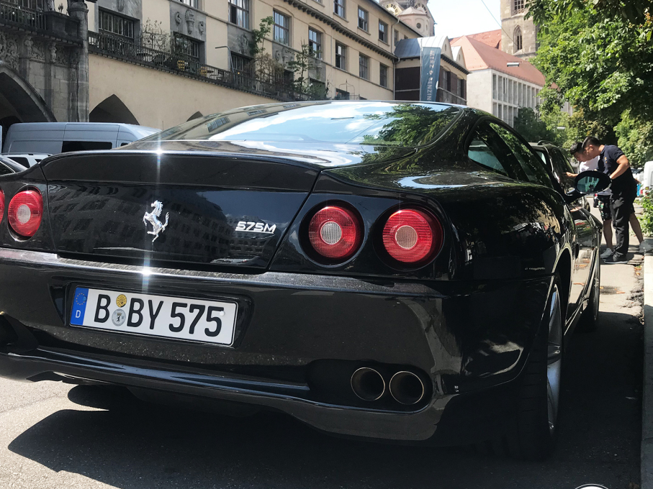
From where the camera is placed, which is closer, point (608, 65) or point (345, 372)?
point (345, 372)

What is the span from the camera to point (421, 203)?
240 cm

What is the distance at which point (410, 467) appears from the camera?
2962 mm

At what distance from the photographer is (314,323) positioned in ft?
7.82

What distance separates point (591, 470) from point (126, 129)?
15.6m

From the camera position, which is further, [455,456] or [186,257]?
[455,456]

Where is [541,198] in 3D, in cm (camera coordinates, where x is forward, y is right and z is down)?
(333, 93, -20)

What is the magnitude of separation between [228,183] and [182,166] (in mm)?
197

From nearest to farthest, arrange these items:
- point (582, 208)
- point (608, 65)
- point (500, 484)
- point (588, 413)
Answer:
point (500, 484)
point (588, 413)
point (582, 208)
point (608, 65)

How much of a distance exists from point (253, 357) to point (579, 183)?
374 cm

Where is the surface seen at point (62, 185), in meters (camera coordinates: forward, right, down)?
(2.86, -0.97, -0.22)

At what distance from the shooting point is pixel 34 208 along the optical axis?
290cm

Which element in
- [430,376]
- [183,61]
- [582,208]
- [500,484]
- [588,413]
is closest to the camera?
[430,376]

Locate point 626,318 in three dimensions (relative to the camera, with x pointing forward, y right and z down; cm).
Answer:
(632, 243, 60)

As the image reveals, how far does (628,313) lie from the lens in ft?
21.4

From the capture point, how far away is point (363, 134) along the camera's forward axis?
10.5 feet

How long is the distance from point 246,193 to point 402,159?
2.06ft

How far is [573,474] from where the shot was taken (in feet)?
9.79

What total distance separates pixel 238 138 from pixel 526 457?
67.0 inches

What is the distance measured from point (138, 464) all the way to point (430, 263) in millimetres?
1398

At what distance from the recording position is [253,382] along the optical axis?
249 centimetres

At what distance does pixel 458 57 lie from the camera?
220 feet

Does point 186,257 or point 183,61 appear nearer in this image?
point 186,257
